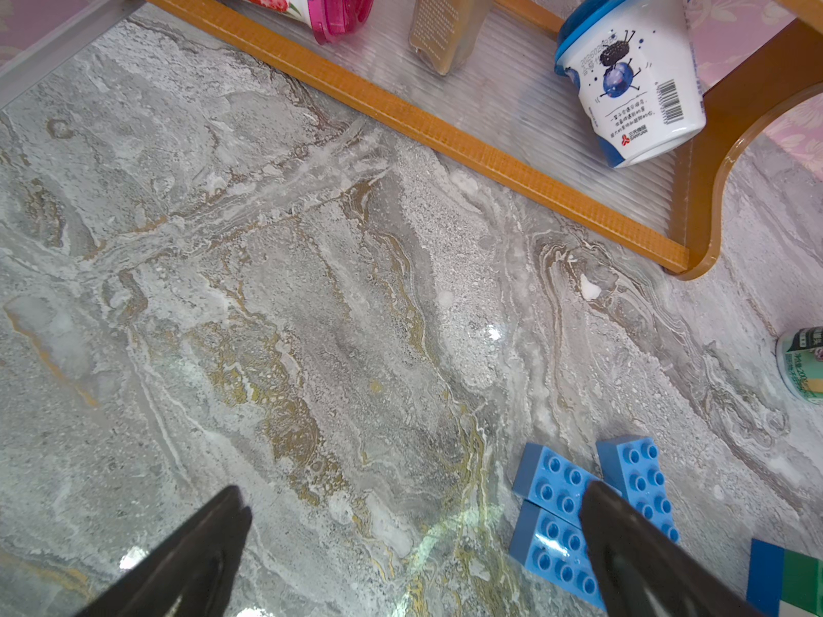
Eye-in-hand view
Relative to my fingertips, how far to the side is the blue brick at pixel (548, 547)? Use millimeters. Answer in JSON. Use signs: + is left.
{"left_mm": -78}
To have my jaws aim straight at the blue brick at pixel (548, 547), which way in my camera view: up or down? Answer in JSON.
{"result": "down"}
Tell me the along-axis distance from the gripper's tips to the blue brick at pixel (548, 547). Use millimeters. Answer in JSON.
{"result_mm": 59}
